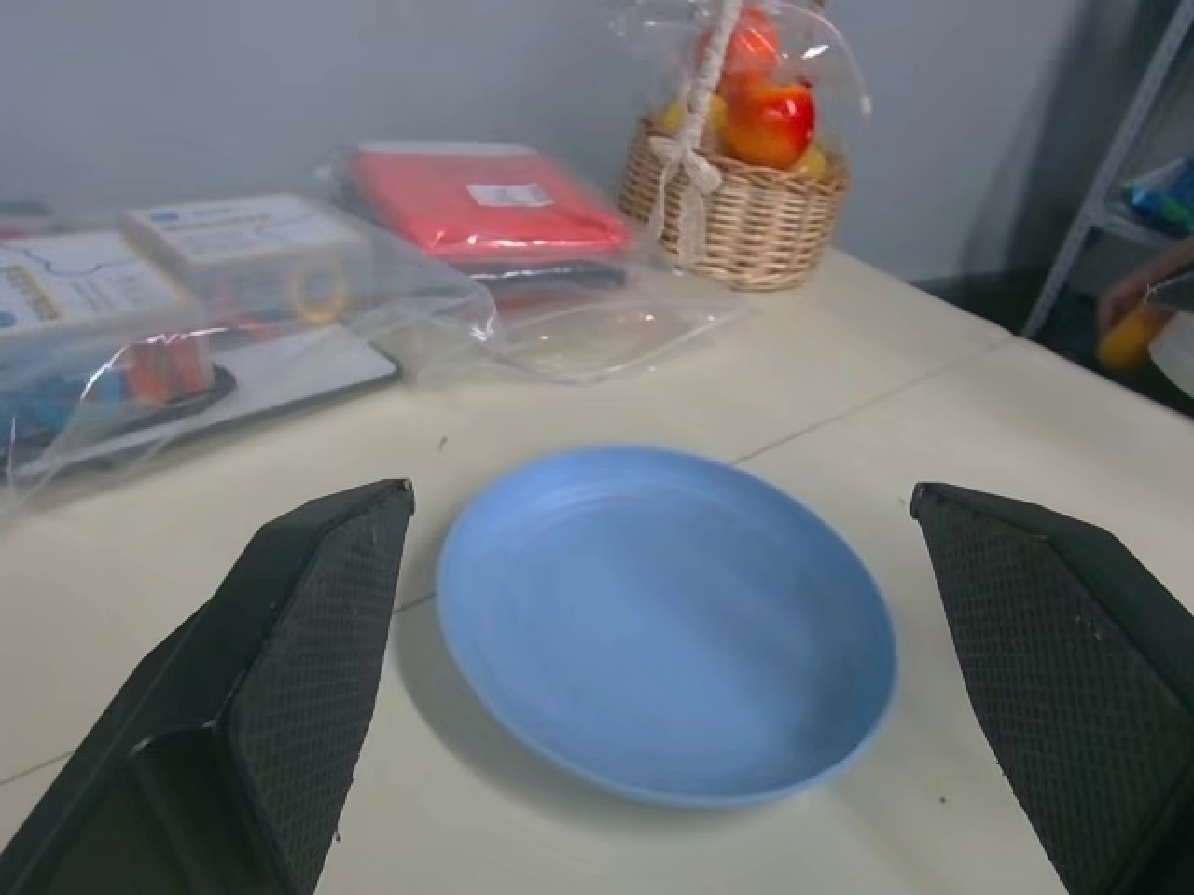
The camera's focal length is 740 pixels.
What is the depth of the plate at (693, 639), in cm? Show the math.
Physical size ≈ 18.3 cm
Endpoints: (456, 521), (873, 729)
Size in the image = √((873 − 456)² + (729 − 521)²) = 466 px
Depth = focal length × physical size ÷ size in the image = 740 × 18.3 ÷ 466 = 29.1 cm
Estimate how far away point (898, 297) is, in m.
0.69
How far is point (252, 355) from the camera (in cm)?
40.6
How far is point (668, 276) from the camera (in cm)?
56.3
